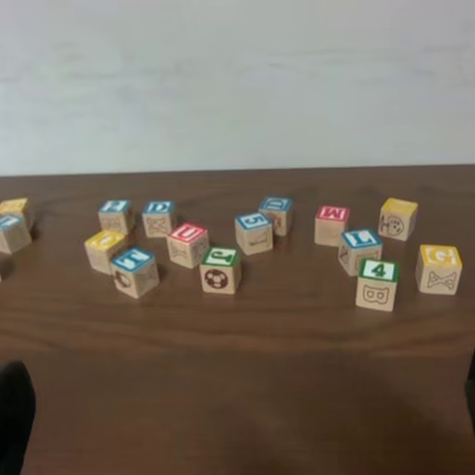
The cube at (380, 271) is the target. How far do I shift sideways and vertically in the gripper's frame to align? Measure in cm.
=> 11.2 centimeters to the right, 9.9 centimeters down
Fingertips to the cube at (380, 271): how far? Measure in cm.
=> 27.6 centimeters
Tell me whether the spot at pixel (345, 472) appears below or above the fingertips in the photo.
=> below
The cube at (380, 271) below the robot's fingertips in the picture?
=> no
